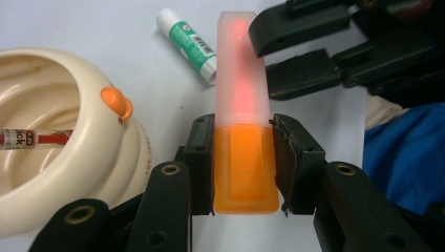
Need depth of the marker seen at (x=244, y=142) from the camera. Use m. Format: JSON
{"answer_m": 0.083}
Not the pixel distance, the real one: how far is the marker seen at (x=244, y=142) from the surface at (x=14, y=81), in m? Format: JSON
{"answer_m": 0.151}
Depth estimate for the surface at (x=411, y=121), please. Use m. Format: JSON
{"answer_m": 0.246}
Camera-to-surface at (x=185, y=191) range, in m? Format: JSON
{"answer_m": 0.061}
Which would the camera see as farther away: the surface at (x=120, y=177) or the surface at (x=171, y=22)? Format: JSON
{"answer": "surface at (x=171, y=22)"}
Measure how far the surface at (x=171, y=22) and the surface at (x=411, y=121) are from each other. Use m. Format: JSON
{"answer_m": 0.277}
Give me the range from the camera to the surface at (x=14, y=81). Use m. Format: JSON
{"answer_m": 0.139}
